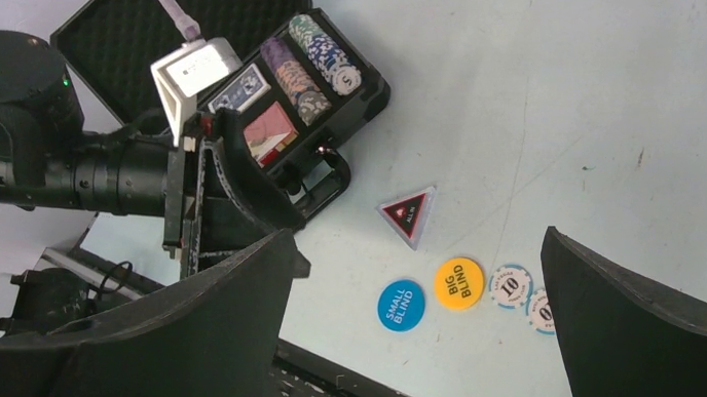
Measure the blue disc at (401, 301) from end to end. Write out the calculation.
Actual size ~ 4.9 cm
Endpoints: (401, 280), (401, 330)
Size in pixels = 330 - 280 = 50 px
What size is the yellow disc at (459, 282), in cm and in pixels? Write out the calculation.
Actual size ~ 4.9 cm
Endpoints: (459, 257), (459, 309)
Size in pixels = 309 - 257 = 52 px
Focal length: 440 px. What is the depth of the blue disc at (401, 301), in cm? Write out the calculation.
Distance = focal length * actual size / size in pixels = 440 * 4.9 / 50 = 43.1 cm
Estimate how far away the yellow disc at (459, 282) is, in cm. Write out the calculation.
Distance = focal length * actual size / size in pixels = 440 * 4.9 / 52 = 41.5 cm
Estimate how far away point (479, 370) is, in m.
0.390
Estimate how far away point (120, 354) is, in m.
0.062
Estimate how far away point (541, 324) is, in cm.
38.4
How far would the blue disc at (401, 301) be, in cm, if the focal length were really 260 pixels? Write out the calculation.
Distance = focal length * actual size / size in pixels = 260 * 4.9 / 50 = 25.5 cm
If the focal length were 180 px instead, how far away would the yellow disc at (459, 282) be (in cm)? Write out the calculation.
Distance = focal length * actual size / size in pixels = 180 * 4.9 / 52 = 17.0 cm
